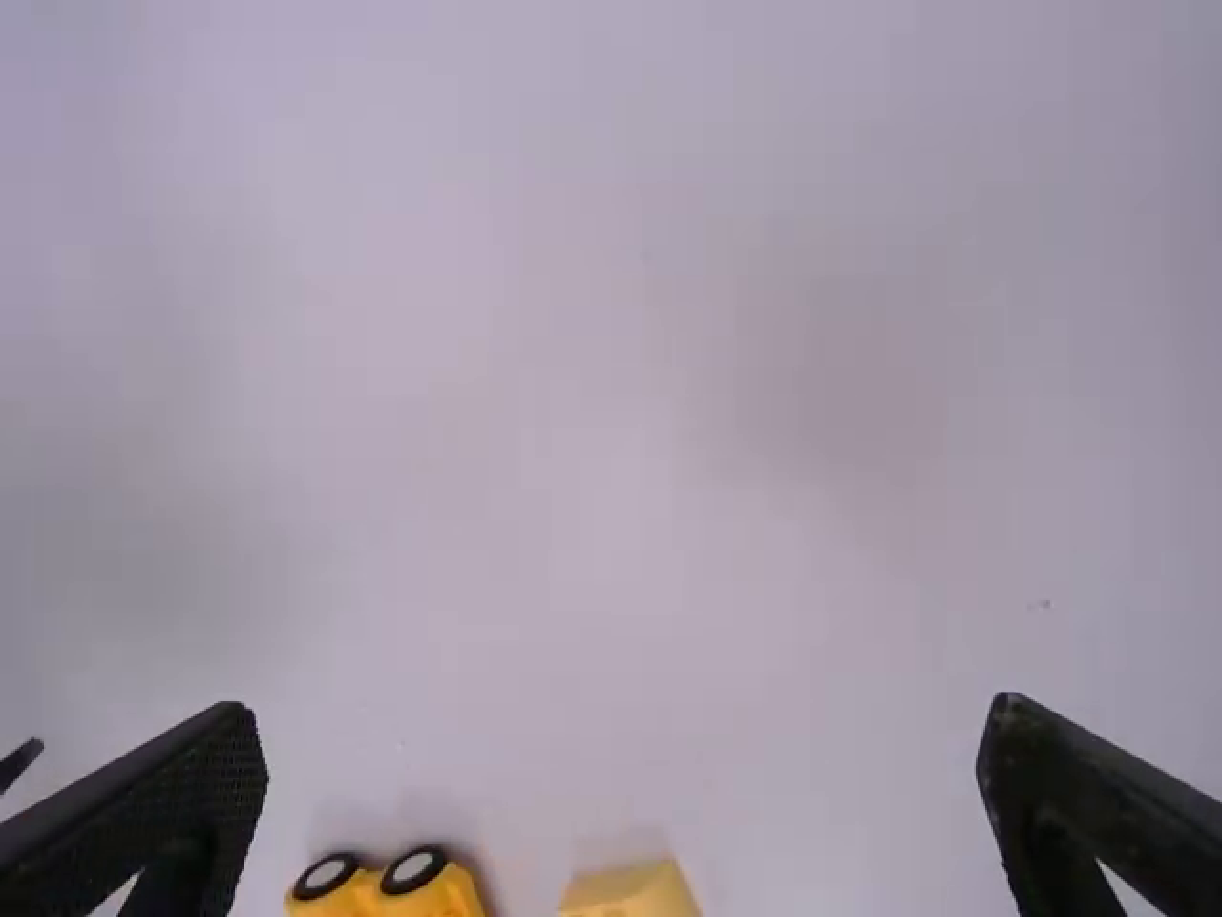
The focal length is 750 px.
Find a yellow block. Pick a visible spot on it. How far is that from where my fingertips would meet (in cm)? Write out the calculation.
Where the fingertips would meet: at (618, 742), depth: about 9.5 cm
Yellow block: at (631, 891), depth: about 28.4 cm
Ahead = object depth - fingertip depth = 28.4 - 9.5 = 18.9 cm
Right of the fingertips: about 0.6 cm
Down from the fingertips: about 12.7 cm
Distance = sqrt(ahead^2 + right^2 + down^2) = sqrt(18.9^2 + 0.6^2 + 12.7^2) = 22.8 cm
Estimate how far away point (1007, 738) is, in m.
0.088
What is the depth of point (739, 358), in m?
0.247
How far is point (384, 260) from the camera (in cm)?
27.9
